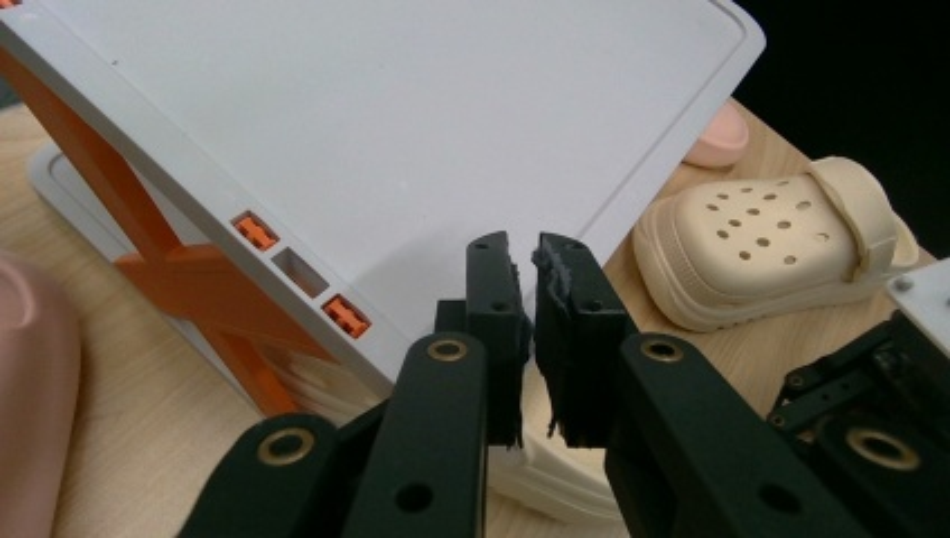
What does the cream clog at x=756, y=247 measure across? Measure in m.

0.102

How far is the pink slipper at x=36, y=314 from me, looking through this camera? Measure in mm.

200

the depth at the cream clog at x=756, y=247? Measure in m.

0.313

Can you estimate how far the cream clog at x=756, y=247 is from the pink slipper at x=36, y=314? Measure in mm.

383

